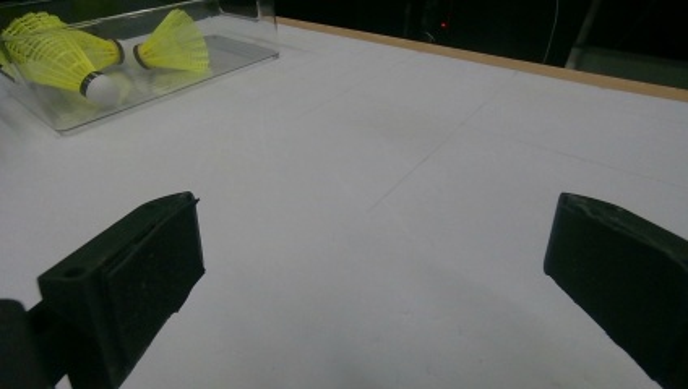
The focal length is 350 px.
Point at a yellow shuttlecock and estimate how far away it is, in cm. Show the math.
Position in the image: (176, 49)
Edges: (155, 31), (193, 71)
Apparent size = √((193 - 155)² + (71 - 31)²) = 55 px
Physical size ≈ 4.9 cm
Depth = focal length × physical size / apparent size = 350 × 4.9 / 55 = 31.2 cm
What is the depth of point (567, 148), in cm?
26.3
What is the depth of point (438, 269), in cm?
17.7
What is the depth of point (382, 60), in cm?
41.8
